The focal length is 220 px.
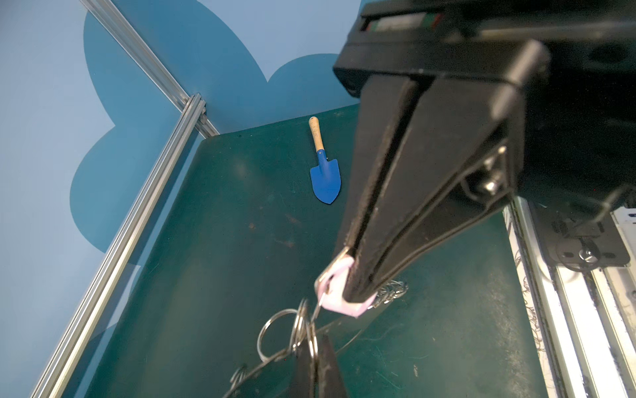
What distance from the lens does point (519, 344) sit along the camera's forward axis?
25.7cm

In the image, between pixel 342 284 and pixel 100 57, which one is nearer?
pixel 342 284

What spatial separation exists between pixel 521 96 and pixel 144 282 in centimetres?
63.7

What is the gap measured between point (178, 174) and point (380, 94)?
2.130 ft

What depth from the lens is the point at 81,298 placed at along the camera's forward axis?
0.424 m

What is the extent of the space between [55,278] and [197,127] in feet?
1.465

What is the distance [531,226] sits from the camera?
30.0cm

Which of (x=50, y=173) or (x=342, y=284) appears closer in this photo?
(x=342, y=284)

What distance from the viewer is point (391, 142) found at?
79 millimetres

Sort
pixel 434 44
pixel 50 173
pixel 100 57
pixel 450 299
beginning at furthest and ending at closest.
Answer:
pixel 100 57 > pixel 50 173 > pixel 450 299 > pixel 434 44

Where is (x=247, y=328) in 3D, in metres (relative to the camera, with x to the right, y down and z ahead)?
(-0.108, 0.165, 0.372)

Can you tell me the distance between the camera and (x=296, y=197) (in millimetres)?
460

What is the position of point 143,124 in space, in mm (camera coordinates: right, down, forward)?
(-397, -214, 522)

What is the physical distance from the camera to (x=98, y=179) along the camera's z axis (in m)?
0.446

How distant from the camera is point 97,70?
443mm

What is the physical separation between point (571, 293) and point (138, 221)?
71.4 cm

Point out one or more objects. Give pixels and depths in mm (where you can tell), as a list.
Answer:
- key [335, 286]: 87 mm
- keyring [302, 327]

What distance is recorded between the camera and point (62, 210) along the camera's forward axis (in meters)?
0.400
